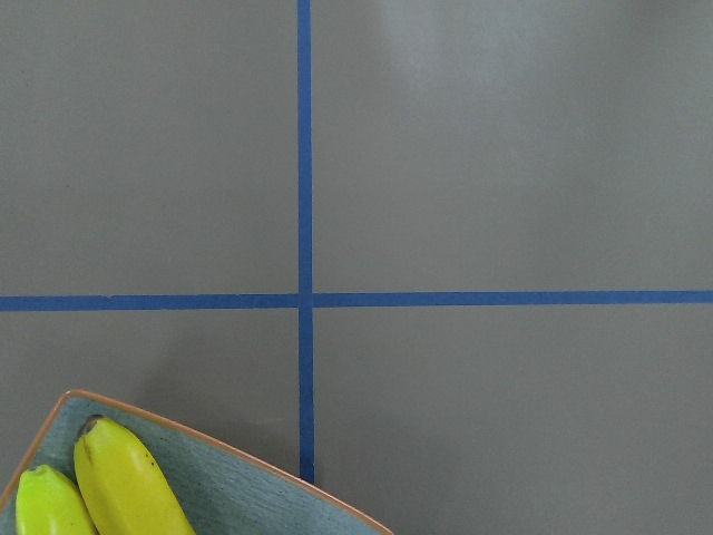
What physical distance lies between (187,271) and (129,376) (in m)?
0.08

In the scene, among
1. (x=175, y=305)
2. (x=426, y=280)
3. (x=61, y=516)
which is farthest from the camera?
(x=426, y=280)

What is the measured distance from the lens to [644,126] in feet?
1.40

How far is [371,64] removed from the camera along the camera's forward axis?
1.330 feet

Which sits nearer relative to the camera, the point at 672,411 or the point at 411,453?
the point at 411,453

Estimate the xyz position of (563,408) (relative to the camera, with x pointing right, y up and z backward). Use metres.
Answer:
(0.153, -0.103, -0.383)

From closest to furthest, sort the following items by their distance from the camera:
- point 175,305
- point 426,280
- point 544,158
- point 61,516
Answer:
point 61,516, point 175,305, point 426,280, point 544,158

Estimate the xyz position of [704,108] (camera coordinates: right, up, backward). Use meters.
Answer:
(0.296, 0.137, -0.438)

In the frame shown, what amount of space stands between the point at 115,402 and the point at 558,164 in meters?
0.36

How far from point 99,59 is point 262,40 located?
0.12m

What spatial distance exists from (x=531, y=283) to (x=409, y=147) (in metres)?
0.14

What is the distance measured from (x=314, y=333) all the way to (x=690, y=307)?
297mm

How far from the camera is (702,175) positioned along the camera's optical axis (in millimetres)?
428

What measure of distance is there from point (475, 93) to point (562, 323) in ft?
0.63

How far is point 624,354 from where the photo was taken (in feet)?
1.30

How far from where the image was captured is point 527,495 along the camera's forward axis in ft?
1.22

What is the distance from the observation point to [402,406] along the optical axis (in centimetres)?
36.9

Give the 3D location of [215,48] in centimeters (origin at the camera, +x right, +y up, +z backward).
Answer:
(-10.7, 16.7, -39.1)

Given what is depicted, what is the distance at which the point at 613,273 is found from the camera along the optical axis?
0.40m

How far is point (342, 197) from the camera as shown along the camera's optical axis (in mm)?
386

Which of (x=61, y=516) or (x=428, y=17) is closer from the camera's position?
(x=61, y=516)

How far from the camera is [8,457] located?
33.3 centimetres

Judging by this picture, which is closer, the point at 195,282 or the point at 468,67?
the point at 195,282
